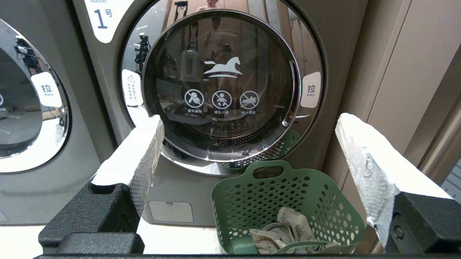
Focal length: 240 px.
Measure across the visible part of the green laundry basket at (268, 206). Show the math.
True size ≈ 40.9 cm
Endpoints: (213, 207), (352, 206)
Size in pixels = sqrt((352 - 213)^2 + (207 - 206)^2) = 139 px
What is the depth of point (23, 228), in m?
0.927
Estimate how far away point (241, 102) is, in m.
0.649
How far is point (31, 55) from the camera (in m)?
0.586
